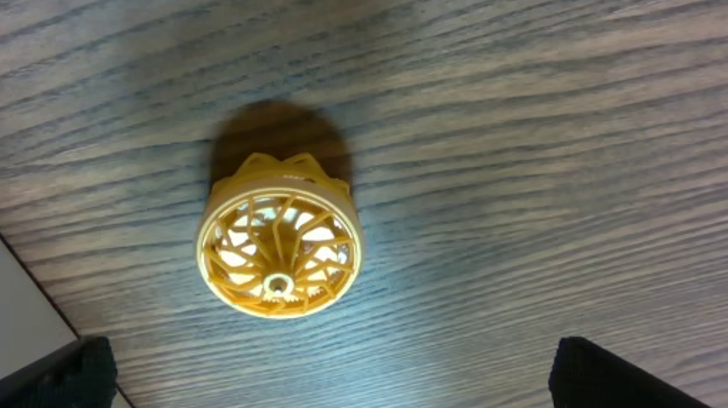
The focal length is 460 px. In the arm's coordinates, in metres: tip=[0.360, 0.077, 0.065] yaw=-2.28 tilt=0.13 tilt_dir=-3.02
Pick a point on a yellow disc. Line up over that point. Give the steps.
Yellow disc: at (280, 240)
Going straight down, the gripper lands at: (311, 236)
Error right in the picture ~ -0.009 m
Error up in the picture ~ 0.000 m
Picture right, in the arm's axes = (cos(yaw), sin(yaw)) = (cos(-2.28), sin(-2.28)) = (-0.651, -0.759)
Picture up, in the arm's axes = (-sin(yaw), cos(yaw)) = (0.759, -0.651)
Move = error right * picture right + error up * picture up = -0.009 * (-0.651, -0.759) + 0.000 * (0.759, -0.651) = (0.006, 0.007) m
New position = tip + move = (0.360, 0.077) + (0.006, 0.007) = (0.366, 0.084) m
Distance to move = sqrt(0.006**2 + 0.007**2) = 0.009 m
Lined up before the move (within 0.02 m)? 0.009 < 0.02, so yes
